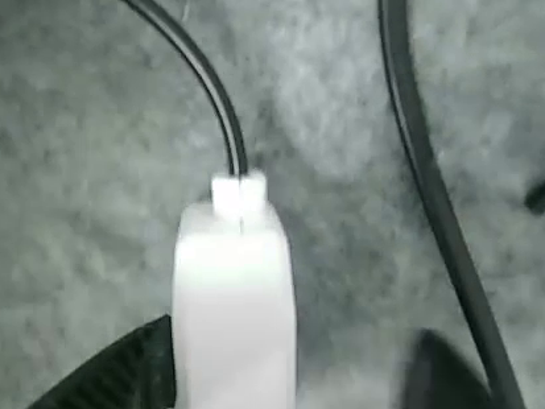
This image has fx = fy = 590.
Input: Give the range difference of the spot at pixel (293, 244) relative to the white block seen at (235, 348). Roughly is fine.
Output: 2 cm
Input: What's the depth to the black lead seen at (185, 52)? Roughly is fine.
Output: 10 cm
Input: What is the Euclidean distance between the spot at pixel (188, 211) and the spot at pixel (293, 244)? Roughly is fine.
Output: 2 cm
Input: Range to the spot at pixel (209, 147)? Roughly is fine.
Output: 11 cm
Input: depth of the spot at pixel (462, 275)
Roughly is fine.
Output: 12 cm
Input: Tell me the distance between the camera and the spot at pixel (350, 128). Roughly is fine.
Output: 11 cm
Input: How far away does the spot at pixel (108, 185) sit from the point where this was shot? Roughly is fine.
Output: 12 cm
